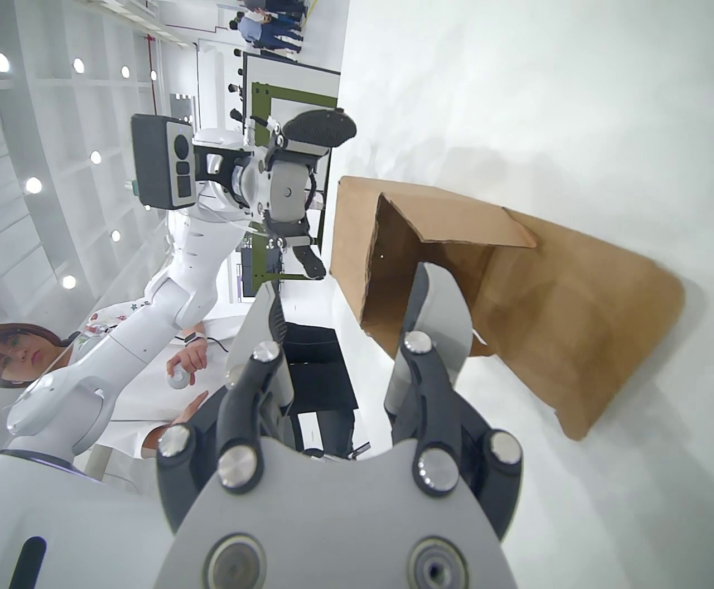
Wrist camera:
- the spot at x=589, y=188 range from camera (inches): 4.2
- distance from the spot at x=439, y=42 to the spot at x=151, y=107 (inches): 322.1
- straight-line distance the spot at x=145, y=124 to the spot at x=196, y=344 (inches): 27.0
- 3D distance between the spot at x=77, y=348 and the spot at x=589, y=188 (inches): 42.1
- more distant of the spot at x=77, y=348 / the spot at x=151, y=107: spot at x=151, y=107
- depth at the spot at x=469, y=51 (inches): 6.7
